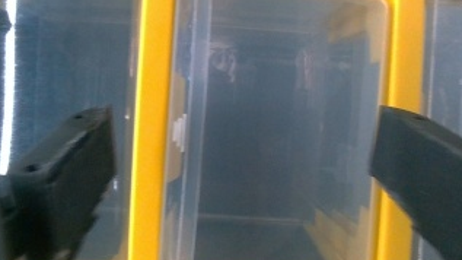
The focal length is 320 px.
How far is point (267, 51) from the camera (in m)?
0.138
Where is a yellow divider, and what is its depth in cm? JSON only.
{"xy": [150, 108], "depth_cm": 12.0}
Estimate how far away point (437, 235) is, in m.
0.072
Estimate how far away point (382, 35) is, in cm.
12.5
